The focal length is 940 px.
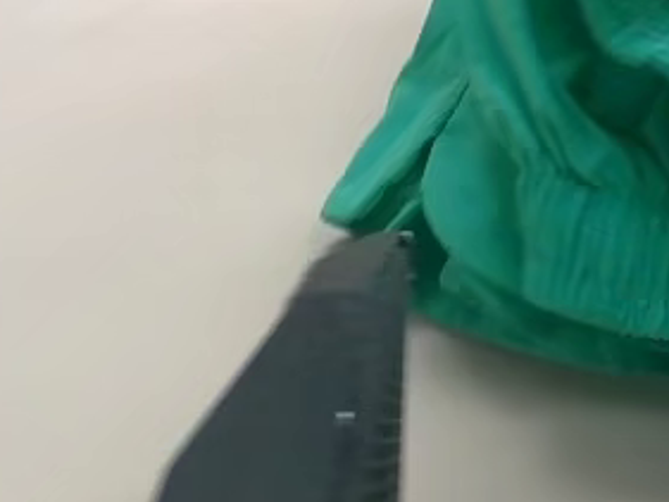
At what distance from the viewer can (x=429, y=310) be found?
0.233m

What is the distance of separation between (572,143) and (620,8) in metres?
0.029

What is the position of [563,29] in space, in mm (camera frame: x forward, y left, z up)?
(190, -48, 47)

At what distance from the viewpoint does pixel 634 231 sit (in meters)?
0.183

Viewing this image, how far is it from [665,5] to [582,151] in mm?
33

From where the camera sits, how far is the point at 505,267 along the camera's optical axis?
0.659ft

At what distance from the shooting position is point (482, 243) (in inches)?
8.03

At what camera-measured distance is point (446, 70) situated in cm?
22.8

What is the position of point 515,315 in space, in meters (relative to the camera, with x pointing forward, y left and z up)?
(0.209, -0.041, -0.014)

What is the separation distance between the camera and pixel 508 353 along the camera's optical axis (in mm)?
229

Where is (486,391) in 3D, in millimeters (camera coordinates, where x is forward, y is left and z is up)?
(219, -36, -33)

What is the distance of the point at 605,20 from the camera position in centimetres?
17.3

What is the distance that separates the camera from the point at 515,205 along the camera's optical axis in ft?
0.655

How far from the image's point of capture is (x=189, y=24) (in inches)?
16.25

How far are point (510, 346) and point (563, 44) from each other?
0.071 meters
